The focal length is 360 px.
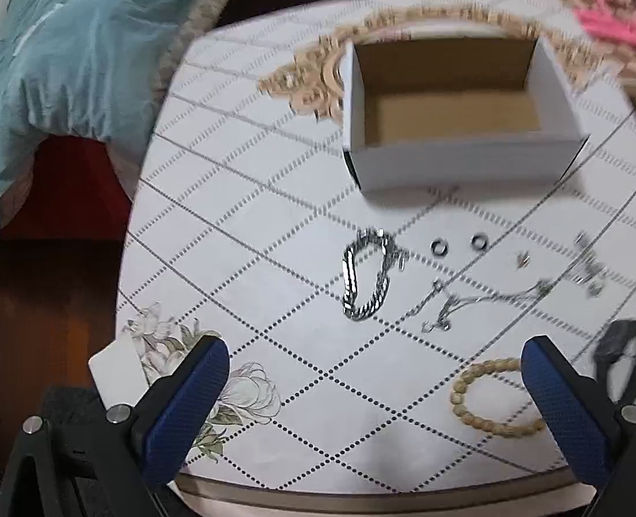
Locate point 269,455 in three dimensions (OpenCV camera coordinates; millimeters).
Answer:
(-45, 160, 259)

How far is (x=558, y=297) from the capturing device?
23.0 centimetres

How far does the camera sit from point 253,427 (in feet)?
0.884

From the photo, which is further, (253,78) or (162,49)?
(162,49)

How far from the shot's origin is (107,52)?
0.340m

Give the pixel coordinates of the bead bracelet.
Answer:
(491, 401)

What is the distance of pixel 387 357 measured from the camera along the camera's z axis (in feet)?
0.844

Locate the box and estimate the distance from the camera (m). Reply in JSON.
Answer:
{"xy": [462, 166], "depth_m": 0.246}

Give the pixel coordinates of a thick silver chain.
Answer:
[366,274]

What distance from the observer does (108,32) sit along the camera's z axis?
33.6 cm

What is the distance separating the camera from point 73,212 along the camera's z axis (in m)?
0.589

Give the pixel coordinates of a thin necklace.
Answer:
(481, 300)

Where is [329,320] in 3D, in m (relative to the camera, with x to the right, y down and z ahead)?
(0.008, 0.049, 0.278)

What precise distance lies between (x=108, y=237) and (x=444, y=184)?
2.255ft

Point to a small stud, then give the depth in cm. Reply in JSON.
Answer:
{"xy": [522, 260], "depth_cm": 24.7}

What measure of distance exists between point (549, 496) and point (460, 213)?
0.823 feet

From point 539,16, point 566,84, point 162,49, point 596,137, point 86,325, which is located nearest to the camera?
point 566,84

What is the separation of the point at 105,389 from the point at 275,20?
1.670ft

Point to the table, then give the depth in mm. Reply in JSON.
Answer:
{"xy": [254, 201], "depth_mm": 329}

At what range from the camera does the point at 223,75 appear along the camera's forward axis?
404 millimetres

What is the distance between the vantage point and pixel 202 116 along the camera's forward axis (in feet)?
1.275

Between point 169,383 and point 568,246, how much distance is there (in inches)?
11.37

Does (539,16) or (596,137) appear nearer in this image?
(596,137)
